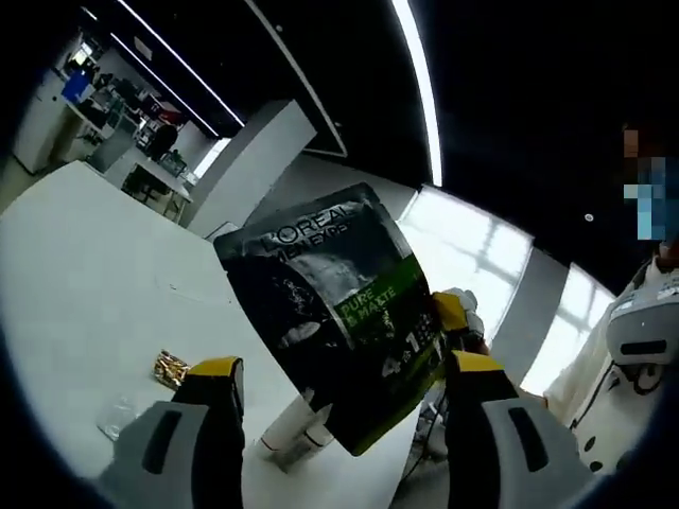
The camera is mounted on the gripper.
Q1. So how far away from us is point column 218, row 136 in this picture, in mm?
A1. Approximately 4711 millimetres.

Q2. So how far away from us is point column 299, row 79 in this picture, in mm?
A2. Approximately 2321 millimetres.

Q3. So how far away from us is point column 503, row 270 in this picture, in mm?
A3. Approximately 2131 millimetres.

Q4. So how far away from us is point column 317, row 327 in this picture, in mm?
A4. Approximately 106 millimetres.

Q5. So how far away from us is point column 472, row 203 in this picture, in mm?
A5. Approximately 2535 millimetres.

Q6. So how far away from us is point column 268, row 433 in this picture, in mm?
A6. Approximately 182 millimetres.

